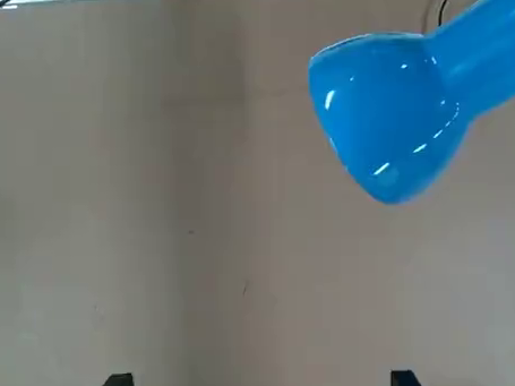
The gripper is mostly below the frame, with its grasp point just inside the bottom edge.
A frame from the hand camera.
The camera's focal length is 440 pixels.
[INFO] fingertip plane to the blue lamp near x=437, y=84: 9.0 centimetres
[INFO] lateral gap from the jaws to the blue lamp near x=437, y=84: 8.5 centimetres to the right
